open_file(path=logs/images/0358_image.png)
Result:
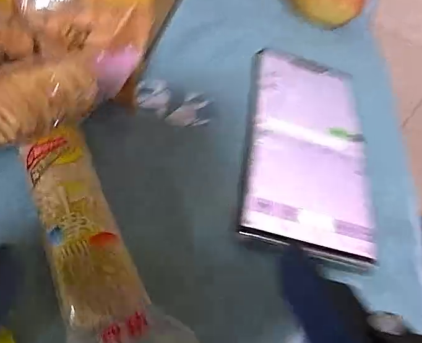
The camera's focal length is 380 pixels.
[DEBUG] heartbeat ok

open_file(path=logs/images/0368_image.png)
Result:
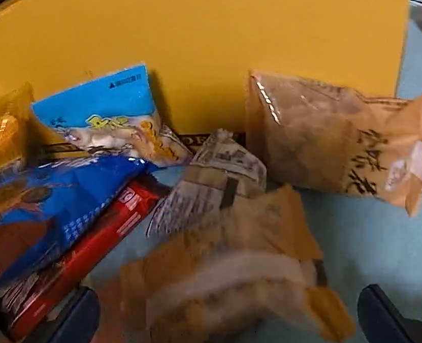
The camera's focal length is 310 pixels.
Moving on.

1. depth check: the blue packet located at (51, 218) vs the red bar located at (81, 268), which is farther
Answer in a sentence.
The red bar is further away.
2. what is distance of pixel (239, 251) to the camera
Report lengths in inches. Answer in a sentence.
The depth is 3.9 inches.
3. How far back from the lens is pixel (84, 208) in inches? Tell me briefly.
About 5.4 inches.
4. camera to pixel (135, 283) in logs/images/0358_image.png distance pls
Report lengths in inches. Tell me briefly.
Looks like 5.1 inches.
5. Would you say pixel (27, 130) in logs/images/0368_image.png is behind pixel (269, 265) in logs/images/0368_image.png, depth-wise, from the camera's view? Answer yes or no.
yes
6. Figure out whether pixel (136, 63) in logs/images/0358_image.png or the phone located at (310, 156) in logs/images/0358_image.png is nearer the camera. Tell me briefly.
Closer: pixel (136, 63) in logs/images/0358_image.png
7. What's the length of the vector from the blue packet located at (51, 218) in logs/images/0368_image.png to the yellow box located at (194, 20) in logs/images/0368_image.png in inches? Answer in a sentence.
I get 4.1 inches.
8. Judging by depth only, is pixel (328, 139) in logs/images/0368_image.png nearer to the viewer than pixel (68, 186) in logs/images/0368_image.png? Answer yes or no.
yes
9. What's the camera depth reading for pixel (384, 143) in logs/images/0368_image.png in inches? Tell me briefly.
Roughly 4.2 inches.
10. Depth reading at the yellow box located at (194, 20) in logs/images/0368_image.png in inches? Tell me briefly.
About 4.7 inches.
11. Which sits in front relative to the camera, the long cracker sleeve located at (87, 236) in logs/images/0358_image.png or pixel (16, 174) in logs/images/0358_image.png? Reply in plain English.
Should be the long cracker sleeve located at (87, 236) in logs/images/0358_image.png.
